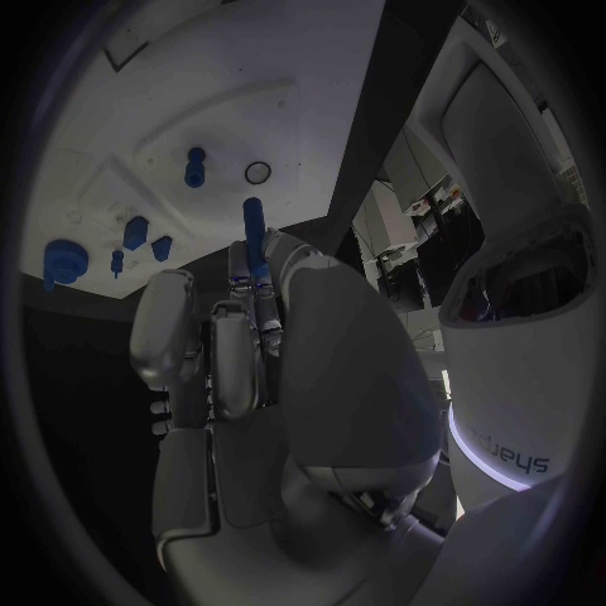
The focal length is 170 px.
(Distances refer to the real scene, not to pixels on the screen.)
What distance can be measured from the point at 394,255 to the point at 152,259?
194.4cm

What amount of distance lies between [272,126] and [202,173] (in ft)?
0.174

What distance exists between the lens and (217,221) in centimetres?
16.7

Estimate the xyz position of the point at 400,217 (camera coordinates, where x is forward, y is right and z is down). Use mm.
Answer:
(1352, 953, -637)

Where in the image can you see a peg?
(253, 227)

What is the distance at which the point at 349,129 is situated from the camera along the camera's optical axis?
0.378ft

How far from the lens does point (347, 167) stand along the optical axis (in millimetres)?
161

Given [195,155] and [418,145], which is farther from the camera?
[418,145]

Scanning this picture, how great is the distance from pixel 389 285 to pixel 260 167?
66.62 inches

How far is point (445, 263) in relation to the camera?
0.787 meters

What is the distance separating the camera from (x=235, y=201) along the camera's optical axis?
0.149m

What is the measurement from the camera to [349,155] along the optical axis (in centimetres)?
14.5

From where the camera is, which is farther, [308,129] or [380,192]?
[380,192]

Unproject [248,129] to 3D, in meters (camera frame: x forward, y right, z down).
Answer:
(0.088, -0.034, -0.092)

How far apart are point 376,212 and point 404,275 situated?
537 mm

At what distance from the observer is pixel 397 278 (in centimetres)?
149.3

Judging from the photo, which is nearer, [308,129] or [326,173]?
[308,129]

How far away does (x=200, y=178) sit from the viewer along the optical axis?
3.48 inches
